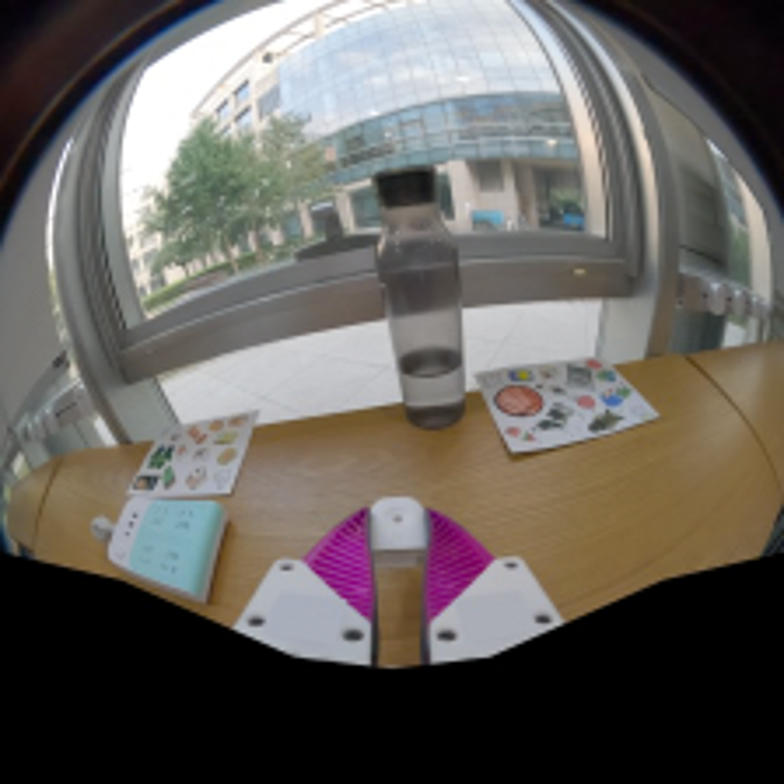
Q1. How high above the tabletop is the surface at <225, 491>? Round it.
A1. 0 cm

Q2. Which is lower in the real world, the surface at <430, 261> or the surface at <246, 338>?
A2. The surface at <246, 338>

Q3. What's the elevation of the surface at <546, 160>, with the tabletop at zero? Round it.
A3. 29 cm

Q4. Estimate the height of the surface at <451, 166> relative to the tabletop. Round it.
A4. 28 cm

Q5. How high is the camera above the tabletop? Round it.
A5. 22 cm

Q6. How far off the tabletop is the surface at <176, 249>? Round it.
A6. 27 cm

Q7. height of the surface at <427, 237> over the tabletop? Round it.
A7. 19 cm

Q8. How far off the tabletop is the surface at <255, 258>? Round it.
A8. 20 cm

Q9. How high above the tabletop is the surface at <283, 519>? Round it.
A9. 0 cm

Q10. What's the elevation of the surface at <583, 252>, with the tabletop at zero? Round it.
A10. 15 cm

